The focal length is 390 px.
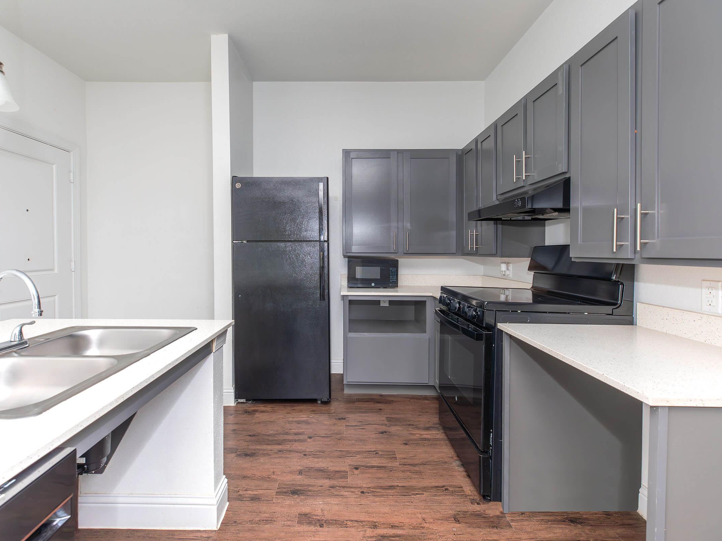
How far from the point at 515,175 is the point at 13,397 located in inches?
96.3

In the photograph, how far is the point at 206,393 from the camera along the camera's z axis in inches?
64.1

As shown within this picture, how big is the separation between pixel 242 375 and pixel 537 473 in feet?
6.74

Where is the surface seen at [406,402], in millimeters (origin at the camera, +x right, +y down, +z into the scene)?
(346, 1033, 3084)

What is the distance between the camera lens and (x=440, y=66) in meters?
3.36

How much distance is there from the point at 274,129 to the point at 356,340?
2.07 metres

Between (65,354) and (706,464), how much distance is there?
6.54 ft

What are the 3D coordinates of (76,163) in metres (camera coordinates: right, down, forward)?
(-2.50, -0.94, 3.34)

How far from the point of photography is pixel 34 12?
247 centimetres

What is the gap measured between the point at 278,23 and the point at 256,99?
1012mm

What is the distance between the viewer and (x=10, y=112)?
2552 mm

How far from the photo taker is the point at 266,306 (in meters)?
2.93

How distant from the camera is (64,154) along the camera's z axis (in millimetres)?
3220

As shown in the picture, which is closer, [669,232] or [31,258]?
[669,232]

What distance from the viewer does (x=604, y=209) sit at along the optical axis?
1559 mm

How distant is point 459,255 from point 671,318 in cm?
177

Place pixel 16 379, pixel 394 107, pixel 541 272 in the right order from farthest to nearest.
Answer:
1. pixel 394 107
2. pixel 541 272
3. pixel 16 379

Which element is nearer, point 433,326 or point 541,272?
point 541,272

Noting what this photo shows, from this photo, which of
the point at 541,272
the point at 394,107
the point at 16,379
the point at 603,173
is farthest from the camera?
the point at 394,107

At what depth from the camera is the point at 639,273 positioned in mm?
1898

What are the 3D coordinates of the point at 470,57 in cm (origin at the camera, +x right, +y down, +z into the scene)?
(88, -172, 322)

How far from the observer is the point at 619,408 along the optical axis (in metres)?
1.75

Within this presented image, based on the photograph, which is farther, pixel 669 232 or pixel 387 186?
pixel 387 186
